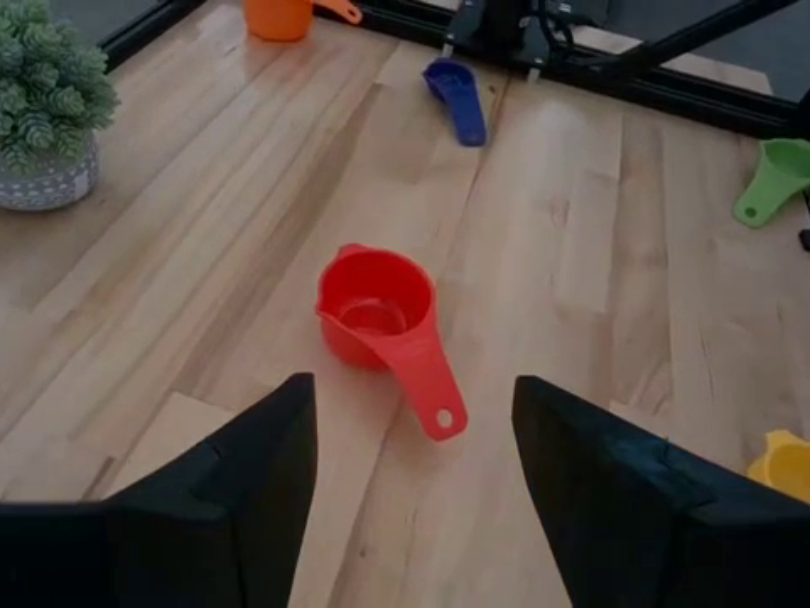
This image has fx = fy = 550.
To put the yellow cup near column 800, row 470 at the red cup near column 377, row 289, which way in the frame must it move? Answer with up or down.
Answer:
up
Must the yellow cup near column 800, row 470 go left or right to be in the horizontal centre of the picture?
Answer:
left
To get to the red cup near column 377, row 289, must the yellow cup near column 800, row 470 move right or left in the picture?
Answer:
left
